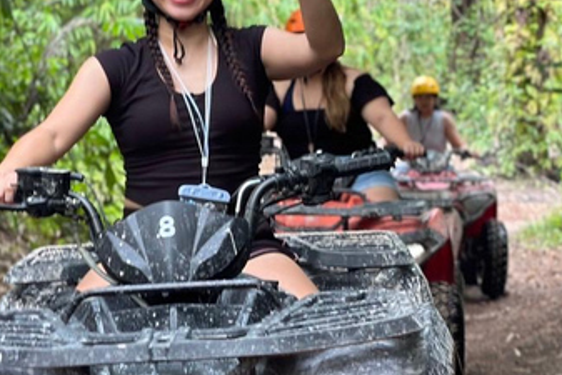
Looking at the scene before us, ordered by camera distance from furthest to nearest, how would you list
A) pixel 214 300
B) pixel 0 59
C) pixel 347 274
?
1. pixel 0 59
2. pixel 347 274
3. pixel 214 300

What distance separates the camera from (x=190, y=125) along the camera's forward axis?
119 inches

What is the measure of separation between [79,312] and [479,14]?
1956 cm

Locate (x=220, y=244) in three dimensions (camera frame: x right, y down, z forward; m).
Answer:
(-0.11, 0.11, 2.34)

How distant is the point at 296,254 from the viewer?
3.08 metres

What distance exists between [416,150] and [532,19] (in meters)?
13.0

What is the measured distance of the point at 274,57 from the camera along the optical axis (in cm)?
316

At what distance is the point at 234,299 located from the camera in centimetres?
231

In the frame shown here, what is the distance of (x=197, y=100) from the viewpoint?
3031mm

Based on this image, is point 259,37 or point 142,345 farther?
point 259,37

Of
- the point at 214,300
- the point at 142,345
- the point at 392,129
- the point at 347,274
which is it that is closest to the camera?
the point at 142,345

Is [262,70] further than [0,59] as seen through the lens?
No

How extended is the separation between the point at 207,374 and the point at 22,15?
884 centimetres

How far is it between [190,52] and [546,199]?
606 inches

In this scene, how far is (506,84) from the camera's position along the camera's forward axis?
18.5m

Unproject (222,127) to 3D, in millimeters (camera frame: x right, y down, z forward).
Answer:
(-141, -145, 2992)

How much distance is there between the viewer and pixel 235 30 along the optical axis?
10.5 feet

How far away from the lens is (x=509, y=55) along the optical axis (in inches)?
724

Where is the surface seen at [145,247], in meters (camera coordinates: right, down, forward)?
(-0.26, 0.11, 2.35)

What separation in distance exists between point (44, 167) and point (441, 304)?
219 centimetres

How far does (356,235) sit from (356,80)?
2.36 meters

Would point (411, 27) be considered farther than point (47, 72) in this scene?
Yes

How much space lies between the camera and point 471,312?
8.59 metres
